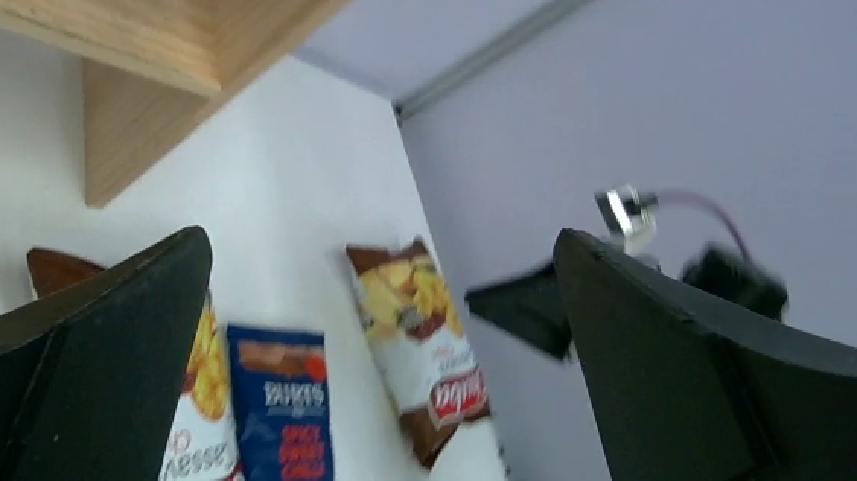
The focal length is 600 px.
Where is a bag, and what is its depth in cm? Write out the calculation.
Position in the image: (430, 369)
Edge pixels: (381, 249), (454, 431)
Apparent span = √((454 − 381)² + (431 − 249)²) = 196 px
Real span ≈ 24.5 cm
Distance = focal length × real span ÷ apparent span = 600 × 24.5 ÷ 196 = 75.0 cm
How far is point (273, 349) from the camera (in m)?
0.627
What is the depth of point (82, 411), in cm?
8.6
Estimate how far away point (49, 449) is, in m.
0.077
